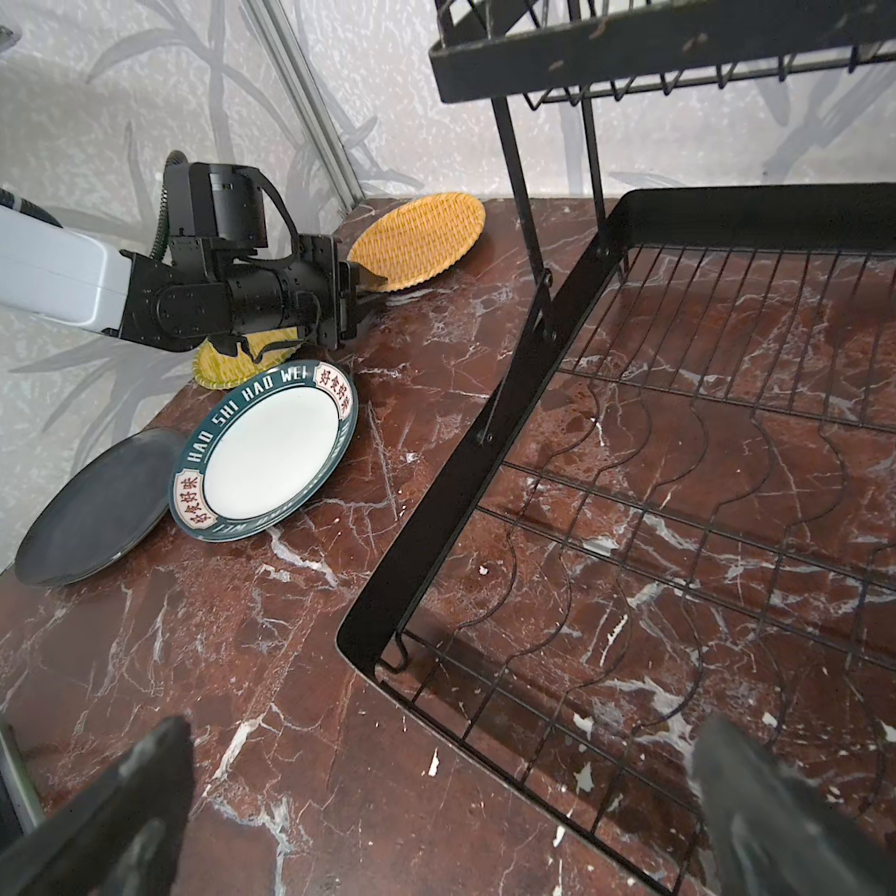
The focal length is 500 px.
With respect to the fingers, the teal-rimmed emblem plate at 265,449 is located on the left.
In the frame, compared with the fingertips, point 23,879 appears lower.
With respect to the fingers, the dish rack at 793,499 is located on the right.
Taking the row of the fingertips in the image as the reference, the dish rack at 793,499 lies above it.
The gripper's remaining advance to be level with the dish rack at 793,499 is 19.9 cm.
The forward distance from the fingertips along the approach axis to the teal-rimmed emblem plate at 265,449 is 38.5 cm.
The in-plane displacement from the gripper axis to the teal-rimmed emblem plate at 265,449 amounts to 17.8 cm to the left and 13.5 cm down.
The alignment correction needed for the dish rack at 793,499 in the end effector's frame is 21.1 cm to the right and 7.2 cm down.
